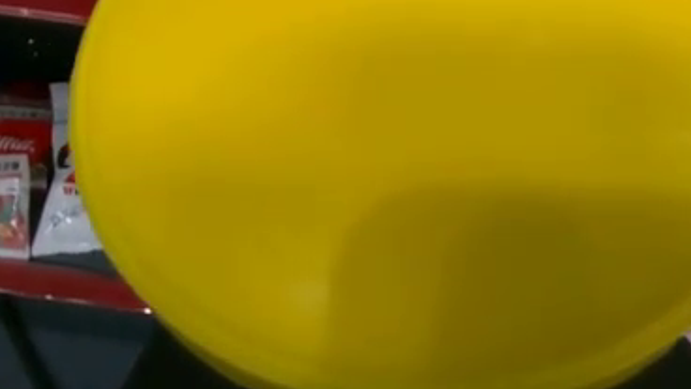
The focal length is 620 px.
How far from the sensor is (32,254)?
27.00 inches

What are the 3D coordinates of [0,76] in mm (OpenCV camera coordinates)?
(-466, -160, 823)

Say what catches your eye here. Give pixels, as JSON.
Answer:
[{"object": "yellow-lidded can", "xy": [430, 117]}]

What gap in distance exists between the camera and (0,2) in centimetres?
35.9

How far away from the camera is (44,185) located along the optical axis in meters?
0.715

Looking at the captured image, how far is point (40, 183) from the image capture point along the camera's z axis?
713 mm

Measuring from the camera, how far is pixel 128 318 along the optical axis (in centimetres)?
105.1

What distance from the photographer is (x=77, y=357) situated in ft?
3.333

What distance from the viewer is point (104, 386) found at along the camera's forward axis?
0.997 metres

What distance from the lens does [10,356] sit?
1.013m
